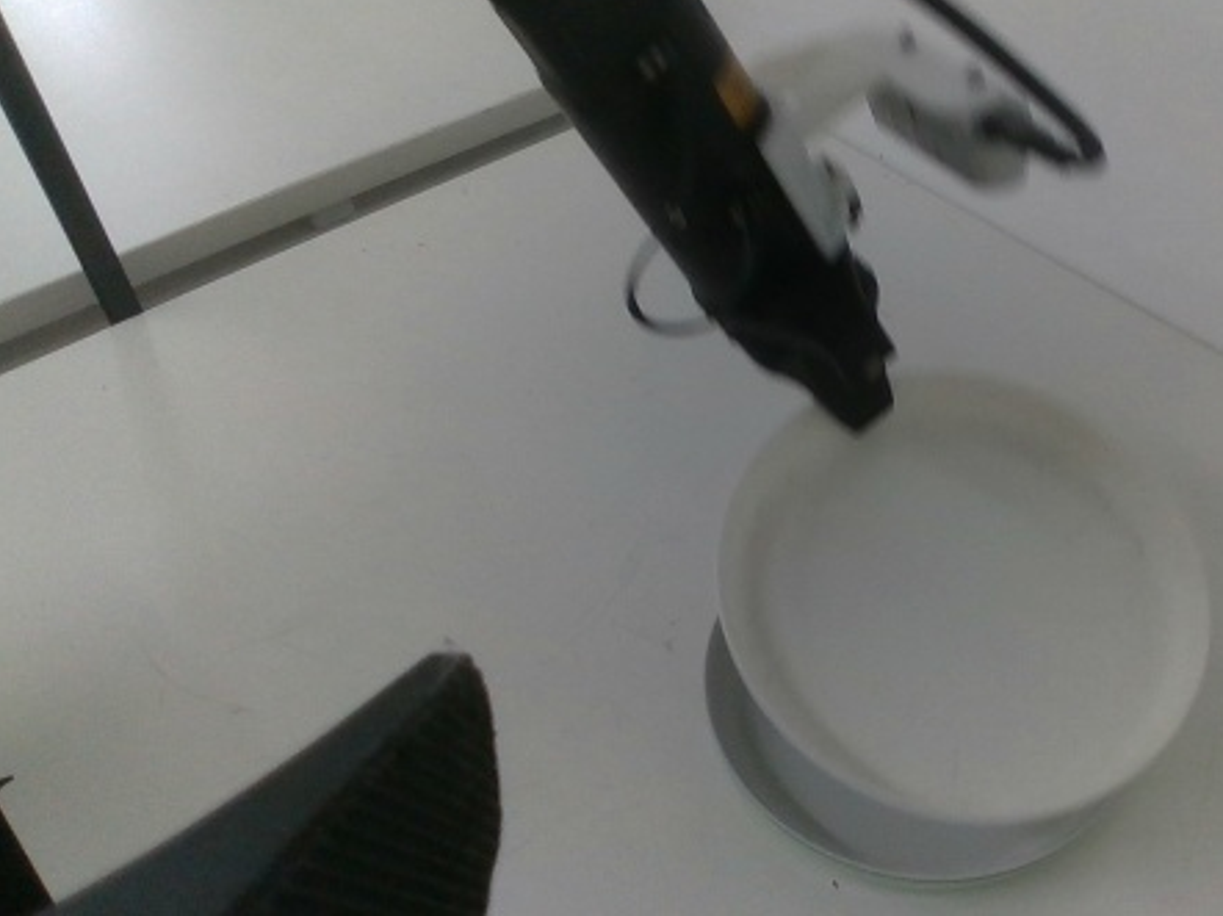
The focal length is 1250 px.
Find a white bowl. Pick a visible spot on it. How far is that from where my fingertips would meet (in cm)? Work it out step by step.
Where the fingertips would meet: at (872, 761), depth ≈ 11.9 cm
White bowl: at (958, 640), depth ≈ 51.0 cm
Ahead = object depth − fingertip depth = 51.0 − 11.9 = 39.1 cm
Right of the fingertips ≈ 5.9 cm
Down from the fingertips ≈ 5.6 cm
Total distance = √(ahead² + right² + down²) = √(39.1² + 5.9² + 5.6²) = 39.9 cm
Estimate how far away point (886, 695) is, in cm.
49.3
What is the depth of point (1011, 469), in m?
0.563
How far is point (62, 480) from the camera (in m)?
0.613
